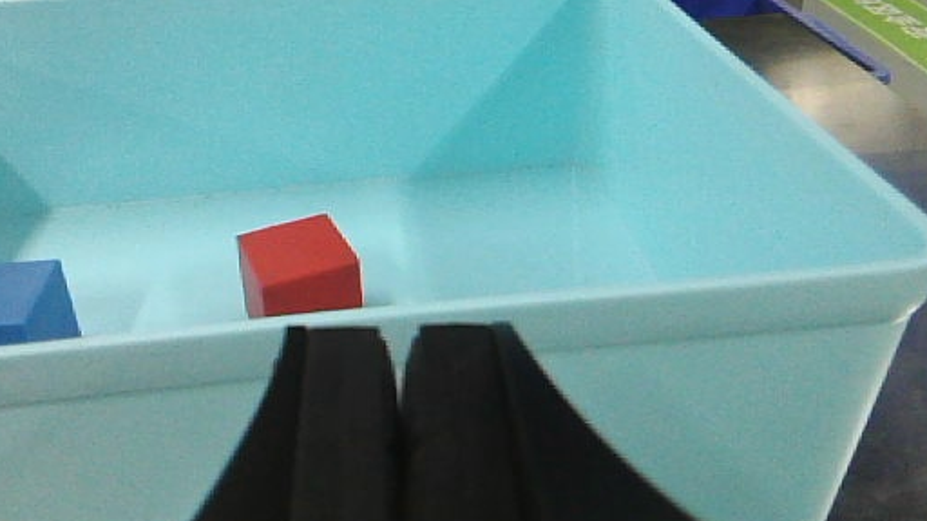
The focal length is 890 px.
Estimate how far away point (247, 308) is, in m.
0.33
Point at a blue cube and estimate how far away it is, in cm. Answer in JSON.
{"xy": [0, 306], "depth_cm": 28.8}
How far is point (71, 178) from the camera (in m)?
0.41
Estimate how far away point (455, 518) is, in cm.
7.7
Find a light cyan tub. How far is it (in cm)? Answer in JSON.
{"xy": [759, 281], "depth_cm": 18.9}
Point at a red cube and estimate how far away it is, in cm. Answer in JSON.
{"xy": [297, 266], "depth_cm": 30.0}
